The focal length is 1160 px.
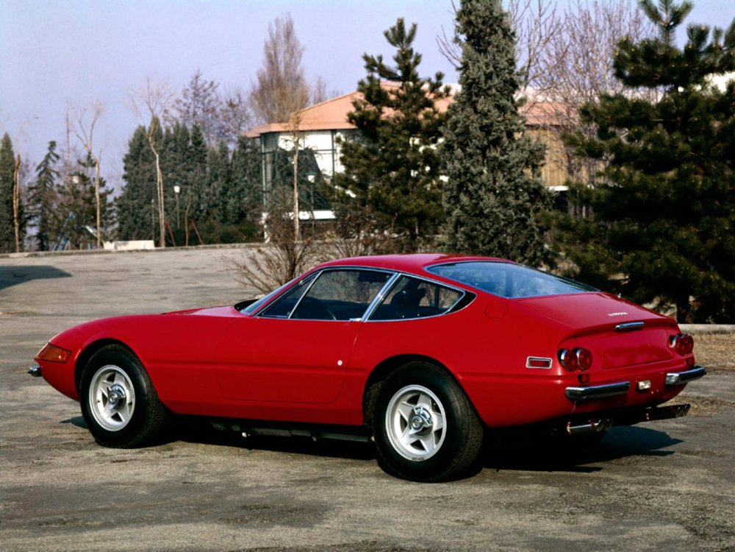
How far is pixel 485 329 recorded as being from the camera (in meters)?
6.89

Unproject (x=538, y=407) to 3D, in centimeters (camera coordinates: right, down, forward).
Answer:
(97, 75, 659)

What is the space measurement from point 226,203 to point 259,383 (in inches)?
2801

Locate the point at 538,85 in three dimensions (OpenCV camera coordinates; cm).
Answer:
(649, -721, 4394)

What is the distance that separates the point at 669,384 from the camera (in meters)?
7.12

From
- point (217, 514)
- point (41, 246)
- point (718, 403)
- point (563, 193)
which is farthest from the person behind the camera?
point (41, 246)

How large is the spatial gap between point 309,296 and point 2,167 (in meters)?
75.2

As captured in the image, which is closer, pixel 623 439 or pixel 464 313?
pixel 464 313

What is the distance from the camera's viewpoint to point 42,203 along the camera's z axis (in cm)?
7938

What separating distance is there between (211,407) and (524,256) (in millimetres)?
12860

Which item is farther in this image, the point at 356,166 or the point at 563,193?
the point at 563,193

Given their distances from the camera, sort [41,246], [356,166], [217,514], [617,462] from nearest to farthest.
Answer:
[217,514]
[617,462]
[356,166]
[41,246]

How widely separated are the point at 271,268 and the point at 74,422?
1413 centimetres

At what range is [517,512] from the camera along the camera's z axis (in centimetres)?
611

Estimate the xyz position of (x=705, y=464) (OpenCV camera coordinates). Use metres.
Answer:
(2.18, 1.21, 7.48)

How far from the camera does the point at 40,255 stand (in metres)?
52.3

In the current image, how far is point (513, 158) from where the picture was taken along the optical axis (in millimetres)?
20312

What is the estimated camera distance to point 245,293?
29.0 m

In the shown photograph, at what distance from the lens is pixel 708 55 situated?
1764 cm

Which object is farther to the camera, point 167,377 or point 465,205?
point 465,205

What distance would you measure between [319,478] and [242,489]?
0.56 meters

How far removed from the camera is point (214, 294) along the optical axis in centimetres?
2933

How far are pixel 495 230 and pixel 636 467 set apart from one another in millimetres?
12883
